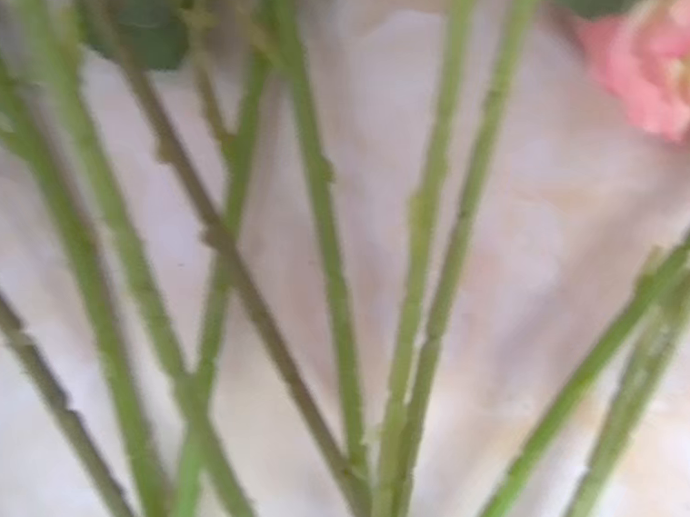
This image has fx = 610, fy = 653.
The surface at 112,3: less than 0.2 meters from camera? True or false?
true
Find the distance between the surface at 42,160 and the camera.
15.8 centimeters
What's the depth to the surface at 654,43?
10.3 centimeters
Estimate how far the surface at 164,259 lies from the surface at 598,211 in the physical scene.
10.3 centimeters
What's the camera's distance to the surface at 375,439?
14.6 centimeters
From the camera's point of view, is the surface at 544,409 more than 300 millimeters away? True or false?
false
